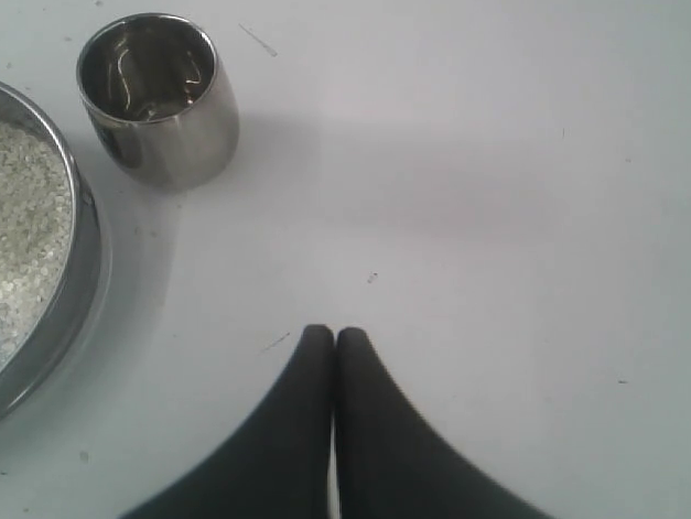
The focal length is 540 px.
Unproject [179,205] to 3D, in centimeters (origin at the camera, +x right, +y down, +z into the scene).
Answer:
(-10.5, -3.4, 34.1)

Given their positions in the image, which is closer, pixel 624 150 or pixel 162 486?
pixel 162 486

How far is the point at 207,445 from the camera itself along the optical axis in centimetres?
28.4

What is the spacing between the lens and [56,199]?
33.4 cm

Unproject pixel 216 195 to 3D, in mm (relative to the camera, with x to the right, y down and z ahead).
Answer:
(-82, -41, 344)

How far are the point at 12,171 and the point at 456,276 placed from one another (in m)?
0.28

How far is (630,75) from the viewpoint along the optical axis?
39.4 centimetres

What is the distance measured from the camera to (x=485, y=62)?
396mm

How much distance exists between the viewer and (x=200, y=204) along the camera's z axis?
34.1 cm

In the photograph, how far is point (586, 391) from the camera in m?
0.30

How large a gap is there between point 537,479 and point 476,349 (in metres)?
0.07

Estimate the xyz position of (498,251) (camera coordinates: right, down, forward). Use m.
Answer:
(0.094, -0.005, 0.334)

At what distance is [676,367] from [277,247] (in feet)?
0.78

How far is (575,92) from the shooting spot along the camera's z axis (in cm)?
38.7

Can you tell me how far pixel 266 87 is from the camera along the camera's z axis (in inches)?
15.01

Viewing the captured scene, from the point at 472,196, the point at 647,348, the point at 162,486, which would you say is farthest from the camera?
the point at 472,196

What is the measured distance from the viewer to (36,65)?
0.38 meters

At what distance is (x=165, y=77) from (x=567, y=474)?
318 mm

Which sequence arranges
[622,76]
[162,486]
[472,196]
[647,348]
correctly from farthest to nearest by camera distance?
1. [622,76]
2. [472,196]
3. [647,348]
4. [162,486]

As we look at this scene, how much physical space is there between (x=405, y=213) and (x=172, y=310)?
0.15m

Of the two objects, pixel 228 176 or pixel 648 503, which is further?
pixel 228 176

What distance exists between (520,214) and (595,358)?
9.6 cm

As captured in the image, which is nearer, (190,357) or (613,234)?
(190,357)
